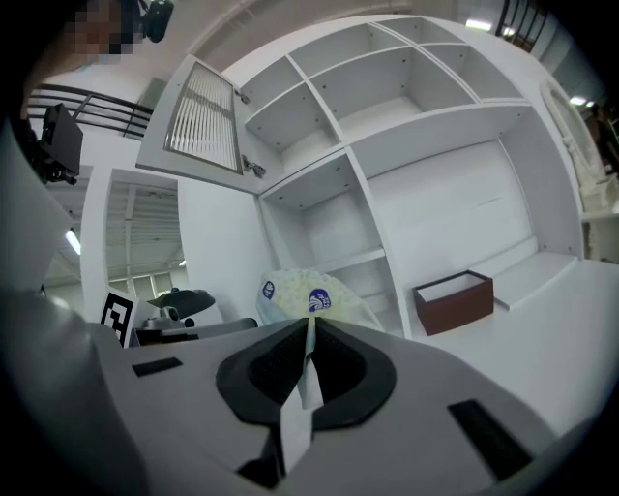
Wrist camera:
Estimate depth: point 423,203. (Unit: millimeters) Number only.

433

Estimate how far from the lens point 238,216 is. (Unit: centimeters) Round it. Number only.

80

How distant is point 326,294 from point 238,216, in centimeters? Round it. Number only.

83

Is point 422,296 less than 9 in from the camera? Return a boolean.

false

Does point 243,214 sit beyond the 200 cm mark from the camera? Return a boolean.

false

